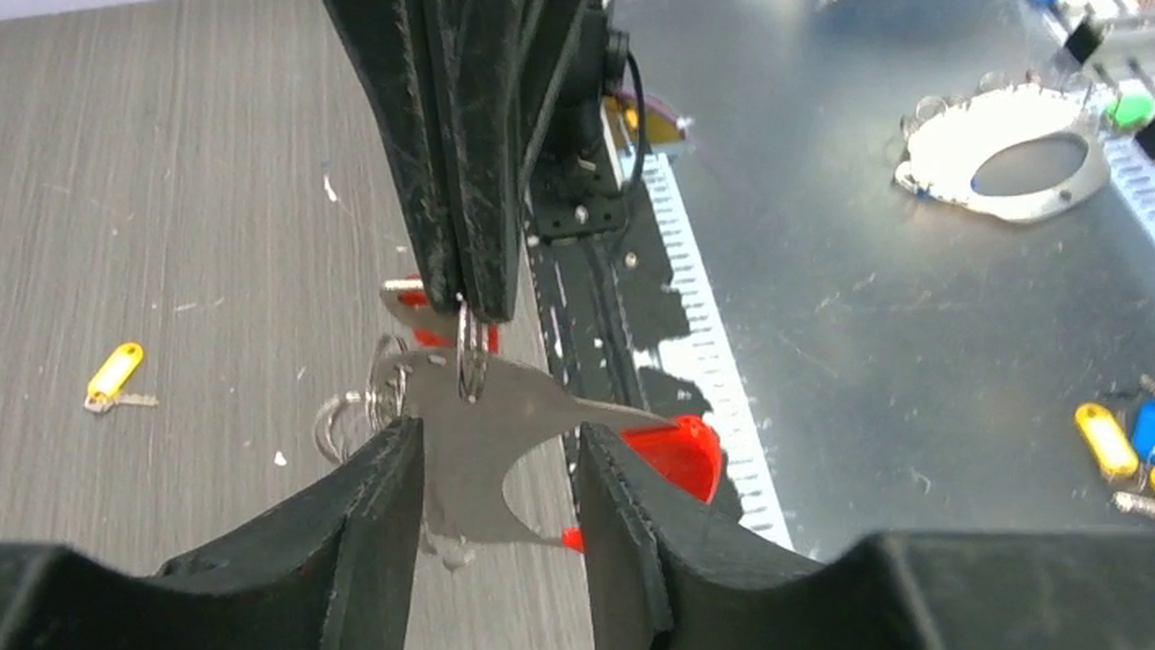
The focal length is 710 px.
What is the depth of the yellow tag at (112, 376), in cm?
48.5
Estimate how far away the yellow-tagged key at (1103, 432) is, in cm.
43.3
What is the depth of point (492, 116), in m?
0.105
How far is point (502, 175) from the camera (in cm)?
11.1
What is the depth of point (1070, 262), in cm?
51.8
